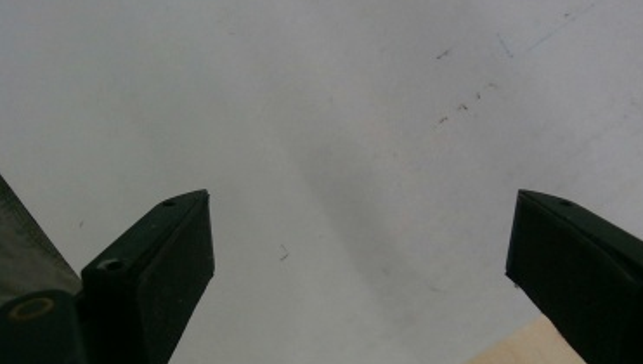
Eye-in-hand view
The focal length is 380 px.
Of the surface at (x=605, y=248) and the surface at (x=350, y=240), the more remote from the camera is the surface at (x=350, y=240).
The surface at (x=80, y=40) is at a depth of 19.1 centimetres.
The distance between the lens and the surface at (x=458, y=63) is 18.8 centimetres.
